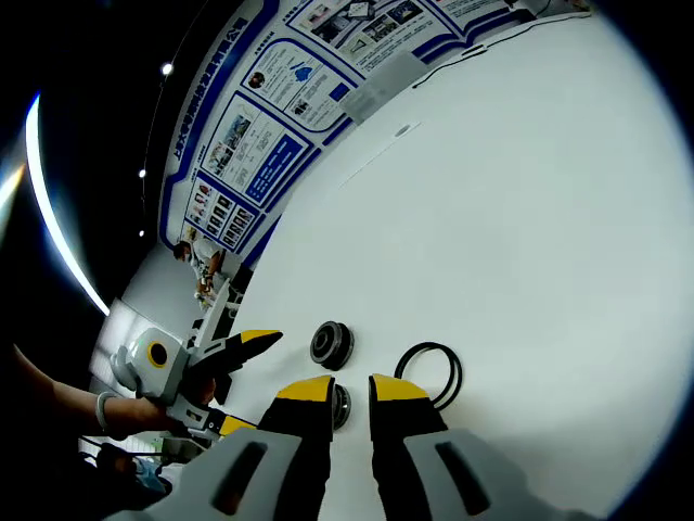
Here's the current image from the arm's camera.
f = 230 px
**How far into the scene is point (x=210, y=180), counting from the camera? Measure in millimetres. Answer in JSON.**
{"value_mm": 2442}

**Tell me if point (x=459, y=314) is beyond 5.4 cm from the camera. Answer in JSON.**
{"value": true}

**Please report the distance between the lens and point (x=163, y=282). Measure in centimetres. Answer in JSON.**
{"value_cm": 336.4}

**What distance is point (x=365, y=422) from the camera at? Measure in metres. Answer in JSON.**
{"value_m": 0.134}

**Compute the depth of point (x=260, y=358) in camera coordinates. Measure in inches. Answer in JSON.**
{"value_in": 13.1}

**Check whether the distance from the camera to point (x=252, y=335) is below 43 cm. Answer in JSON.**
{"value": true}

